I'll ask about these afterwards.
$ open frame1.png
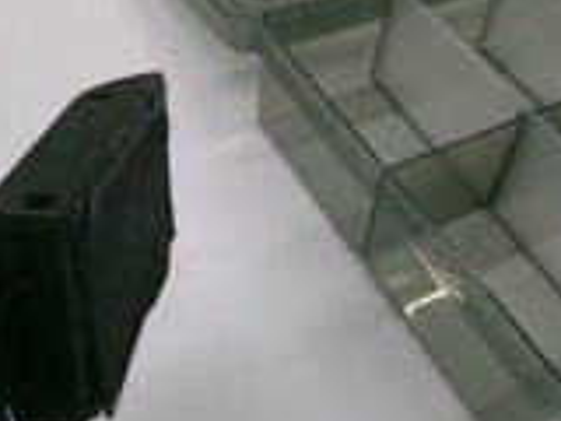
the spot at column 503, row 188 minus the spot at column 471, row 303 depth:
55 mm
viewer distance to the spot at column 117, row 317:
87 mm
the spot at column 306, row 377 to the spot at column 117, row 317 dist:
110 mm
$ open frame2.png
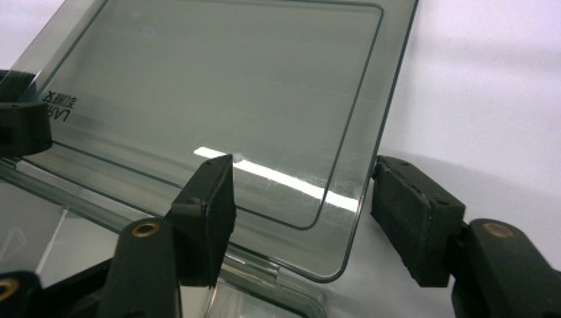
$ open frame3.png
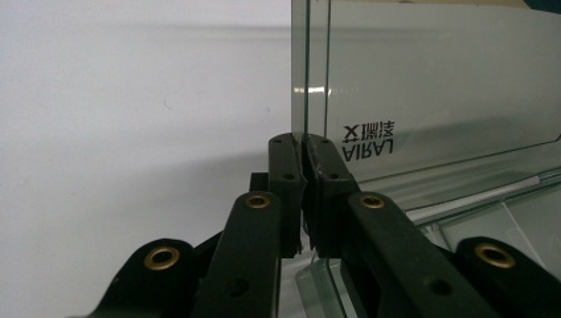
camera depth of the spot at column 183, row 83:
170 mm
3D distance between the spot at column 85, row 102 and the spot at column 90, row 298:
96 mm
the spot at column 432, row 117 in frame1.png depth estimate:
236 mm
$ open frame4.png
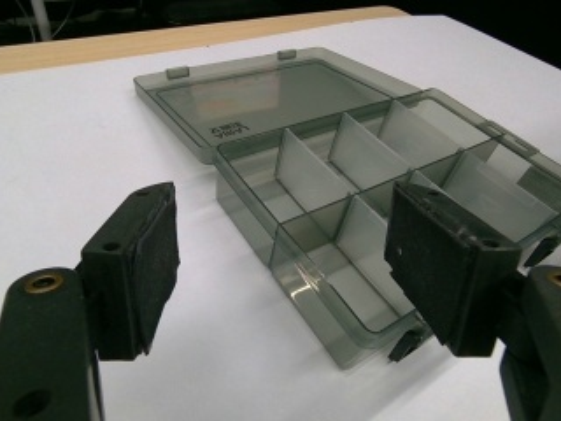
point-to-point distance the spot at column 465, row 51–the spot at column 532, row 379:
515 mm
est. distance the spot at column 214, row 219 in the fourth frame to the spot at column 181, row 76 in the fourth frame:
161 mm
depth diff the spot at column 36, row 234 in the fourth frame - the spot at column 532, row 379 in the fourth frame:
132 mm
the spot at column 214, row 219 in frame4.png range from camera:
228 mm
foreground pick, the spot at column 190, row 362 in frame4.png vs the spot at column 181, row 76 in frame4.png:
The spot at column 190, row 362 in frame4.png
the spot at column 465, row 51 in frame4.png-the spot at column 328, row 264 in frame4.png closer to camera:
The spot at column 328, row 264 in frame4.png
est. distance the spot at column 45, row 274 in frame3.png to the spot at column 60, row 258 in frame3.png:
7 mm
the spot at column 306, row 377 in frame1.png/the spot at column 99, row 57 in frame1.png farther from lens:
The spot at column 99, row 57 in frame1.png
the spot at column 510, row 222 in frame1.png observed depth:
221 mm
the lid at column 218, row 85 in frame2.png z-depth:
140 mm
